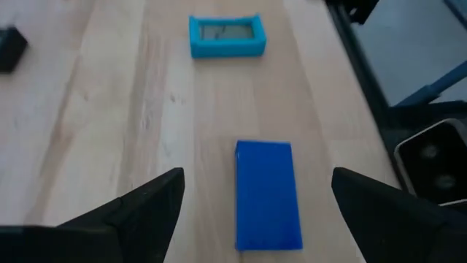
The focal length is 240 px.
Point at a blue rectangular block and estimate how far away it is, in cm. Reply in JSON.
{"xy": [268, 196], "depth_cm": 13.2}
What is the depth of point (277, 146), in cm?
14.7
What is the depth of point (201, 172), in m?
0.15
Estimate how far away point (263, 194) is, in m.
0.13
